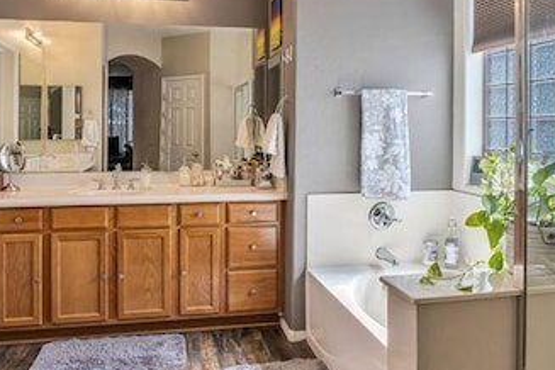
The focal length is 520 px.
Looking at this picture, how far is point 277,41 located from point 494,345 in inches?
98.1

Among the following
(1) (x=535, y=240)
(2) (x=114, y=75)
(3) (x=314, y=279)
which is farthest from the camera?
(2) (x=114, y=75)

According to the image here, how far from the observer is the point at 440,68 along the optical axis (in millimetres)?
3360

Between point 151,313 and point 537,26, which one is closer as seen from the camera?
point 537,26

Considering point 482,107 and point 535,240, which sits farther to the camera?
point 482,107

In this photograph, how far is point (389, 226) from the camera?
3357 mm

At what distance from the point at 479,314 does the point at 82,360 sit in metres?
2.28

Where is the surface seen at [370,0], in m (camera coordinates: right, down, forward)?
(0.58, -1.16, 3.19)

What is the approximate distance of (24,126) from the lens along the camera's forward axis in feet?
11.9

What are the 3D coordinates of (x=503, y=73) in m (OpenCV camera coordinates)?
(1.36, -0.68, 3.12)

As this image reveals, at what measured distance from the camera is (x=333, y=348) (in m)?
2.81

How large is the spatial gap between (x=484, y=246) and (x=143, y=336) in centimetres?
216

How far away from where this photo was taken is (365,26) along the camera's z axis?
320 centimetres

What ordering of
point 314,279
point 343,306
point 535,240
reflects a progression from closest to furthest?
point 535,240 < point 343,306 < point 314,279

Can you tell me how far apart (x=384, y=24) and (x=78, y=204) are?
220cm

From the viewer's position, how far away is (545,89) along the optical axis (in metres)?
1.78

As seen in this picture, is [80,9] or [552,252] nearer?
[552,252]

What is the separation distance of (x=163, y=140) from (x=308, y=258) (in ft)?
4.56

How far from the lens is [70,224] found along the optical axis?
3.18 metres

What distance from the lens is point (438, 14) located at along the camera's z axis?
130 inches

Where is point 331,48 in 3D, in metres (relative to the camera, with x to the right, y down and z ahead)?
(0.33, -0.84, 3.15)

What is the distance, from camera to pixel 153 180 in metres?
3.80

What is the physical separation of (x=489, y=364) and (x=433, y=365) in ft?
0.65
